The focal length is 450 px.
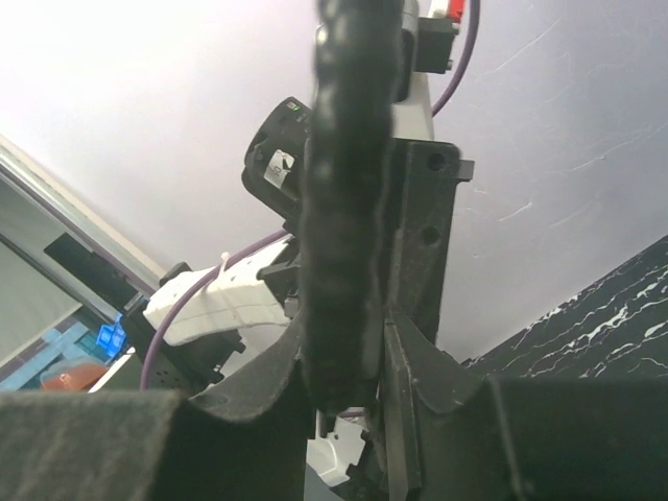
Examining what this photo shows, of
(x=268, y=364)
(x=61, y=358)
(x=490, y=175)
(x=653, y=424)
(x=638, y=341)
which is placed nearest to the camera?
(x=653, y=424)

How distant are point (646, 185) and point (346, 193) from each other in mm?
724

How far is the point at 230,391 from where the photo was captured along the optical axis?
0.257 ft

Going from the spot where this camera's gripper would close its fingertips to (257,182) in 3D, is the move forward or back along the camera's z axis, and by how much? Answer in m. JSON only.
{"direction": "forward", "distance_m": 0.160}

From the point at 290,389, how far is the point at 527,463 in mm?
53

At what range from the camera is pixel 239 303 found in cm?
39.3

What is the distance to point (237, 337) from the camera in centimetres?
53.3

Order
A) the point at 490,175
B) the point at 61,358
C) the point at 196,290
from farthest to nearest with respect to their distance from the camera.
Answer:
the point at 61,358 > the point at 490,175 > the point at 196,290

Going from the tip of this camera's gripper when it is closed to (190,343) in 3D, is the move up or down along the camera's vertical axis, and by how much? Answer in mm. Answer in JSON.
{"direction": "down", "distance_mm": 80}

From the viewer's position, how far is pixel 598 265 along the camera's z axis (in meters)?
0.704

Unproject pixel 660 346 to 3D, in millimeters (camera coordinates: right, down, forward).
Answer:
(368, 108, 485)

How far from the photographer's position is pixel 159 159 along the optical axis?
0.776 meters

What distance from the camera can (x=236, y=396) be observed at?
0.075 m

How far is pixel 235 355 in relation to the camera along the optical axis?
23.41 inches

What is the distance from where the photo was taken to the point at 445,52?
0.200 meters

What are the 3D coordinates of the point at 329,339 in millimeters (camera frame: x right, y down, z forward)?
(-1, 19, 94)

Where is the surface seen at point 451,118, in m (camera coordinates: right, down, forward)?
(0.173, -0.194, 0.657)

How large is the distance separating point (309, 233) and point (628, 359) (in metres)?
0.562

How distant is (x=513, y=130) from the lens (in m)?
0.645

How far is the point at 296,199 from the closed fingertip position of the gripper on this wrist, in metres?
0.164

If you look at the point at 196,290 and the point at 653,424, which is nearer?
the point at 653,424

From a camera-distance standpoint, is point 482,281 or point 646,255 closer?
point 646,255

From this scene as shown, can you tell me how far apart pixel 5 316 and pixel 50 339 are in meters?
0.265

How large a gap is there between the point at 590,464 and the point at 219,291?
0.387 metres

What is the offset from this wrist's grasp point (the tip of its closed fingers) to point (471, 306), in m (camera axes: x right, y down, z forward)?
(0.239, 0.079, 0.646)

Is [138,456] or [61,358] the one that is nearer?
[138,456]

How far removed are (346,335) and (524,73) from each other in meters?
0.633
